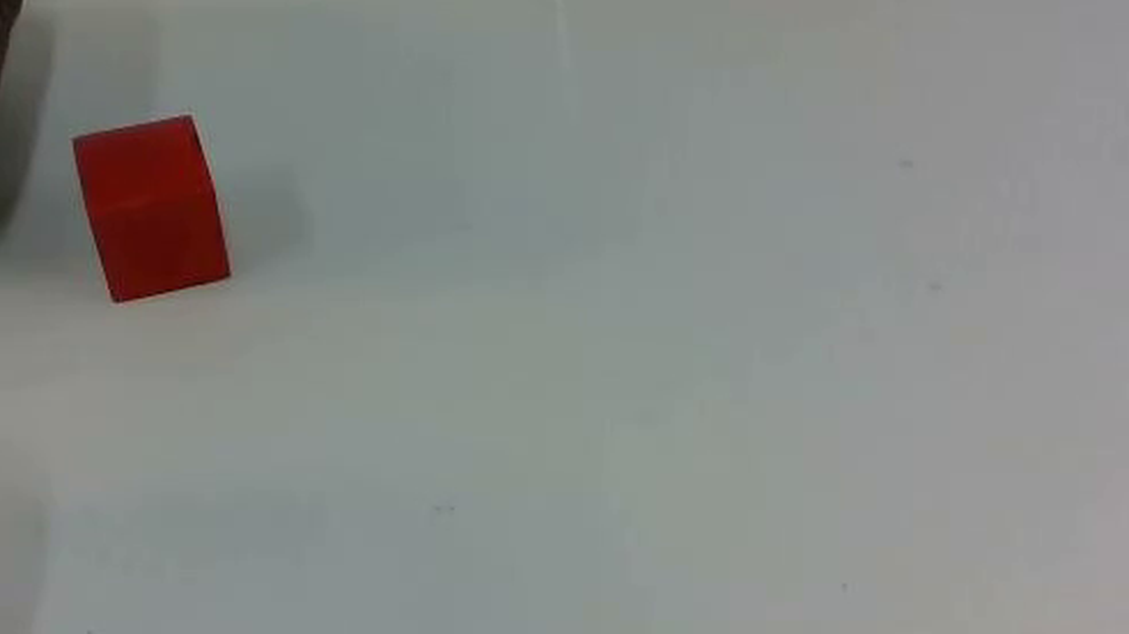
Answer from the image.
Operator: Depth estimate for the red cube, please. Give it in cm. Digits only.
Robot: 53.6
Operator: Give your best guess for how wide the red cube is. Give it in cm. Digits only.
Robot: 4.9
